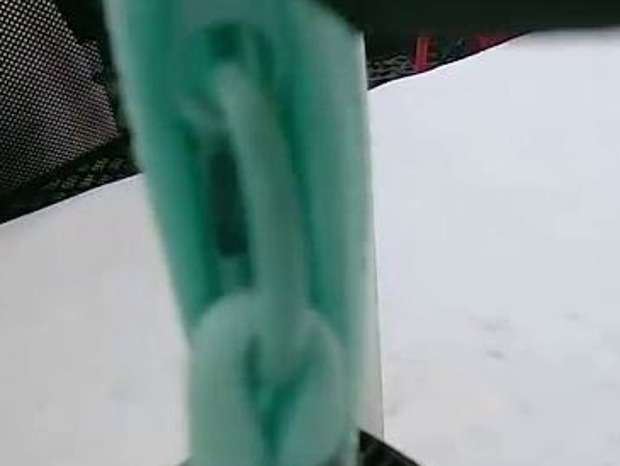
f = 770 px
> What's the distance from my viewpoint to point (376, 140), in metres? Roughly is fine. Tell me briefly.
Point (376, 140) lies at roughly 0.53 m from the camera.
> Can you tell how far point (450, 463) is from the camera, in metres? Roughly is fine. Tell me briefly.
Measured from the camera, point (450, 463) is 0.28 m away.
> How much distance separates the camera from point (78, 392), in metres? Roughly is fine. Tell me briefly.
The distance between the lens and point (78, 392) is 0.34 m.
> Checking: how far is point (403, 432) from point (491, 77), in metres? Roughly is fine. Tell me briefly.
The distance from point (403, 432) to point (491, 77) is 0.37 m.
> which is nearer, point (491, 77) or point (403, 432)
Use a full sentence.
In this photo, of point (491, 77) and point (403, 432), the one closer to the camera is point (403, 432).
